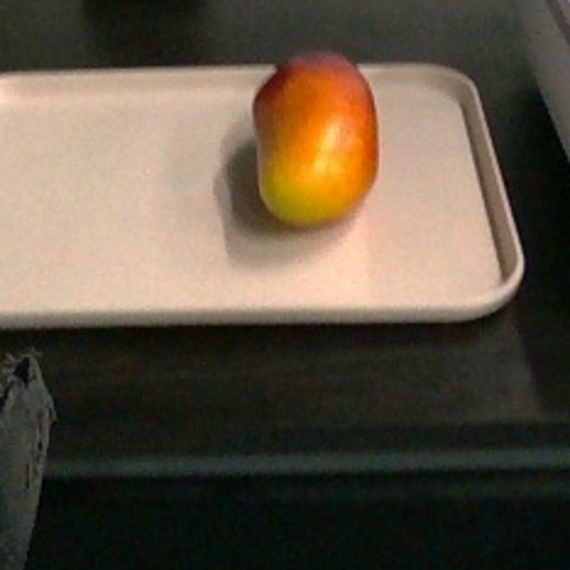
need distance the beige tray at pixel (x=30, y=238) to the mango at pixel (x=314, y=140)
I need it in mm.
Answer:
145
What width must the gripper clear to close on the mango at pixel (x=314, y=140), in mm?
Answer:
58
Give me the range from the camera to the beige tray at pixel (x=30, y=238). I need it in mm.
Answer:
466
